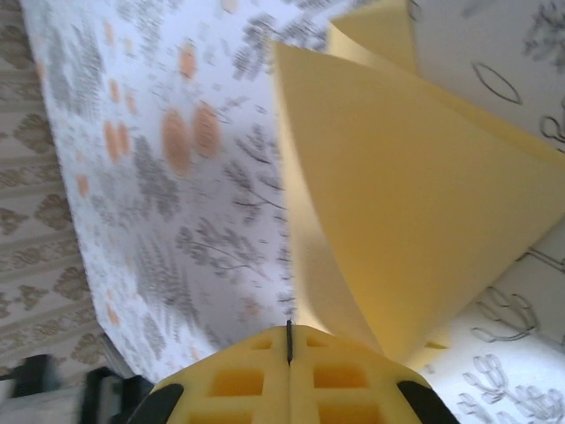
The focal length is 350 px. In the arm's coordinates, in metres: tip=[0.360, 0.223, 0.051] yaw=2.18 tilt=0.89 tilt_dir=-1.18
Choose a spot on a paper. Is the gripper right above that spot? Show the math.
Paper: at (415, 177)
Going straight down, the gripper lands at: (379, 293)
Offset right in the picture ~ 0.015 m
Offset up in the picture ~ 0.044 m
Picture right, in the arm's axes = (cos(yaw), sin(yaw)) = (cos(2.18), sin(2.18)) = (-0.572, 0.820)
Picture up, in the arm's axes = (-sin(yaw), cos(yaw)) = (-0.820, -0.572)
Move = offset right * picture right + offset up * picture up = 0.015 * (-0.572, 0.820) + 0.044 * (-0.820, -0.572) = (-0.045, -0.013) m
Target = tip + move = (0.360, 0.223) + (-0.045, -0.013) = (0.315, 0.210) m
Distance to move = sqrt((-0.045)**2 + (-0.013)**2) = 0.047 m
Lined up (within 0.02 m)? 0.047 >= 0.02, so no
